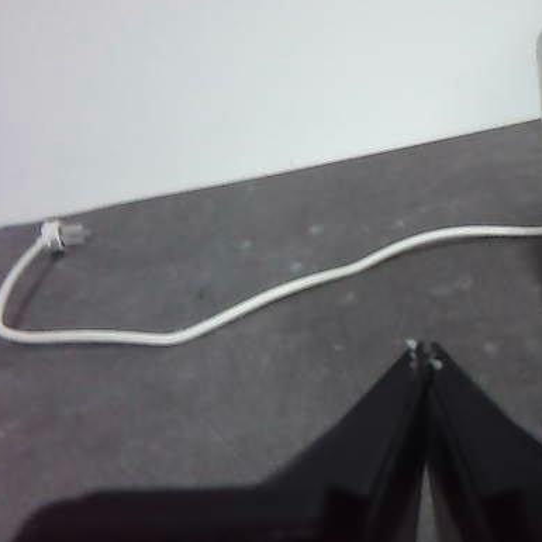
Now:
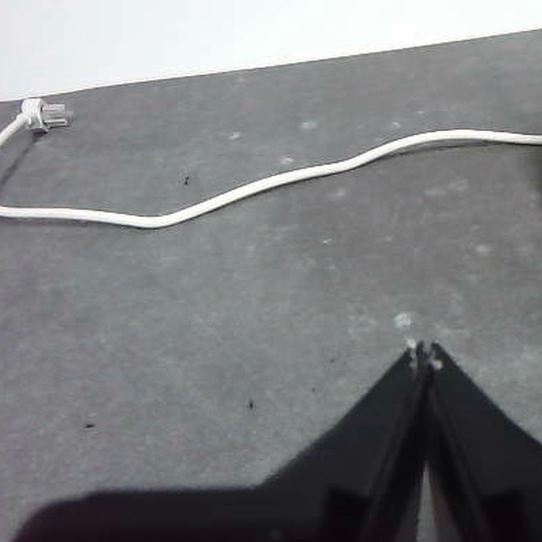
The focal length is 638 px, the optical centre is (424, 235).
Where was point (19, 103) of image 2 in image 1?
[38, 225]
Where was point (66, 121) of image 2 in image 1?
[84, 241]
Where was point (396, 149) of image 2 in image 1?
[401, 250]
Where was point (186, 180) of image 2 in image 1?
[200, 293]
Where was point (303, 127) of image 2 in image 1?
[311, 232]
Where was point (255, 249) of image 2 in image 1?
[269, 361]
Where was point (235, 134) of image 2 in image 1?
[246, 243]
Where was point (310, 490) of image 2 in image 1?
on the gripper
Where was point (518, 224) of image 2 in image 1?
[523, 320]
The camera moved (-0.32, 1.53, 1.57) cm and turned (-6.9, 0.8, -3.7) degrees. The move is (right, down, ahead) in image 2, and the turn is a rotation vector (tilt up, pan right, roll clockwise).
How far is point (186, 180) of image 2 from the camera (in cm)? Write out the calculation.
Match in image 1: (200, 293)
Lens distortion: small
Without the rotation = (200, 293) rotated by (6.9, -0.8, 3.7) degrees = (190, 201)
Parallax in y = 201 - 180 = 21 px
Pixels from centre = 201 - 235 = -34 px
Depth = (focal length · move down - pixels from centre · move ahead) / parallax = (638 · 1.53 - (-34) · 1.57) / 21 = (976.14 - (-53.38)) / 21 = 1029.52 / 21 = 49.0 cm
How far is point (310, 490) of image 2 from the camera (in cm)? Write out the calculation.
Match in image 1: it moves with the camera, so can't triangulate
Depth by eye ≈ 5.9 cm
